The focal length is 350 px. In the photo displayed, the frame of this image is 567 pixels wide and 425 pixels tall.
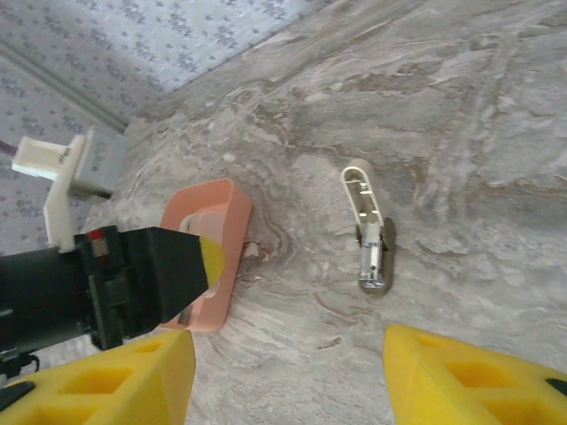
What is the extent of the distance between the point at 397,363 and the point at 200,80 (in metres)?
0.741

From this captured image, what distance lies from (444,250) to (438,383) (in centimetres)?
23.2

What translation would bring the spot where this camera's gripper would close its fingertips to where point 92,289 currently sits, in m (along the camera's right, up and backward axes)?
(-0.100, -0.004, -0.084)

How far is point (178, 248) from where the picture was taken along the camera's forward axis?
221mm

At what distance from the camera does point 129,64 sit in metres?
0.745

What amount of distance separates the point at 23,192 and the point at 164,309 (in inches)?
28.24

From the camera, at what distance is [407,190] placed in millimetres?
316

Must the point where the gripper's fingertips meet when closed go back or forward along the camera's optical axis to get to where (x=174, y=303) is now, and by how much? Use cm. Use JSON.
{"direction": "forward", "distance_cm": 11.9}

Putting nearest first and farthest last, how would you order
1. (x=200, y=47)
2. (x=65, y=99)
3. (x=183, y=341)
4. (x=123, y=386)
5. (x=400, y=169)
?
(x=123, y=386) → (x=183, y=341) → (x=400, y=169) → (x=200, y=47) → (x=65, y=99)

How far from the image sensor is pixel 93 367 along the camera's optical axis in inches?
2.79

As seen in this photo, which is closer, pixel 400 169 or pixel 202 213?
pixel 400 169

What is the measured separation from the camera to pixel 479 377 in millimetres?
72

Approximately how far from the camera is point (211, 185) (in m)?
0.442

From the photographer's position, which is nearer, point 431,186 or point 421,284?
point 421,284

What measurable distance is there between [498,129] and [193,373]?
0.305 metres

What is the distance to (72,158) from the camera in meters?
0.202

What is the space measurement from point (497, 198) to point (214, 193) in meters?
0.318

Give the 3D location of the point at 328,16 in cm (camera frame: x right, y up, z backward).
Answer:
(6.7, 30.5, -53.2)

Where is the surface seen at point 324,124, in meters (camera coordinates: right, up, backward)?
(0.049, 0.109, -0.425)

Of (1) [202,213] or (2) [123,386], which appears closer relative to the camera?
(2) [123,386]

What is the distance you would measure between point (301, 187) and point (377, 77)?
15.8 centimetres

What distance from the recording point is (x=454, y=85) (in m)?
0.335

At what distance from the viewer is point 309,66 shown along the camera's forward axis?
19.68 inches

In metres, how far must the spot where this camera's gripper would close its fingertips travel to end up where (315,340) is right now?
0.226

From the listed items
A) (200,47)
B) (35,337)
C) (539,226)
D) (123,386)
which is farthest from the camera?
(200,47)

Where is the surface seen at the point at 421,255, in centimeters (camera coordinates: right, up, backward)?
(11.2, -3.5, -28.2)

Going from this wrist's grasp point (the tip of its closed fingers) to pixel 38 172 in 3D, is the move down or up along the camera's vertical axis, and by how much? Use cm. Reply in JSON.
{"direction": "up", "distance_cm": 6.1}
